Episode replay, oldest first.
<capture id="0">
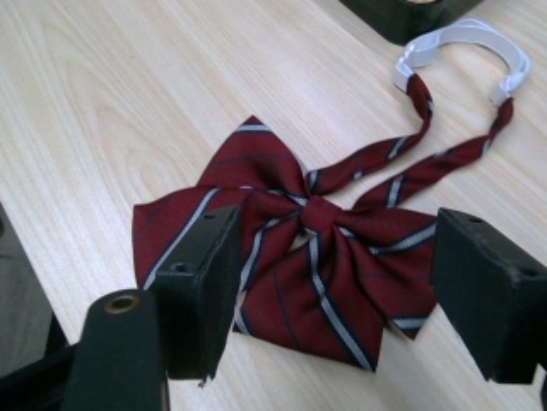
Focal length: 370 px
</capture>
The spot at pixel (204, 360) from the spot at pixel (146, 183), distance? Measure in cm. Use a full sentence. distance from the spot at pixel (204, 360) to the spot at pixel (146, 183) is roughly 14.5 centimetres
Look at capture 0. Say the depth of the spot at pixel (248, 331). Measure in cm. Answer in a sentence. The distance from the camera to the spot at pixel (248, 331) comes out to 16.2 centimetres.
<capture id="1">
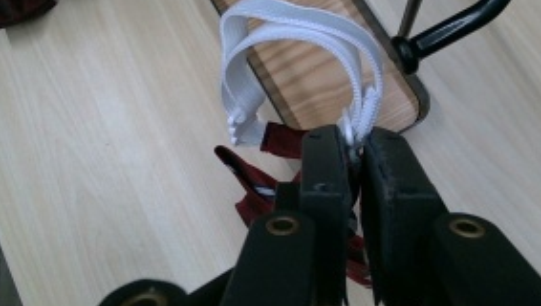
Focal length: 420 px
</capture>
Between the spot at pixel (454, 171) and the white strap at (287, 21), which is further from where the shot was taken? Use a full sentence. Of the white strap at (287, 21) and the spot at pixel (454, 171), the more distant from the viewpoint is the spot at pixel (454, 171).
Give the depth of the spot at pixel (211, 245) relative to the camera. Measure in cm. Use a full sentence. From where the picture was taken, the spot at pixel (211, 245) is about 31.4 centimetres away.
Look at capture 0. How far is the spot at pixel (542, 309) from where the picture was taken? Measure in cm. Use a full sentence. The spot at pixel (542, 309) is at a depth of 6.6 centimetres.
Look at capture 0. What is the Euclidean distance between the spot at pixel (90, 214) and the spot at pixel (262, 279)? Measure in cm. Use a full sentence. Between the spot at pixel (90, 214) and the spot at pixel (262, 279), the distance is 10.0 centimetres.
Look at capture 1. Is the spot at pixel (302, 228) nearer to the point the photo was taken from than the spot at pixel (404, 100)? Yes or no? yes
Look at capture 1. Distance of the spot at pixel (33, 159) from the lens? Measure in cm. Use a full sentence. Measured from the camera, the spot at pixel (33, 159) is 33.9 centimetres away.
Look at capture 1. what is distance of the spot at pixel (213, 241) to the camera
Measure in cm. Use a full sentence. The camera is separated from the spot at pixel (213, 241) by 31.5 centimetres.
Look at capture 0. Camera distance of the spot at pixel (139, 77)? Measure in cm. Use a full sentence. The depth at the spot at pixel (139, 77) is 22.8 centimetres.
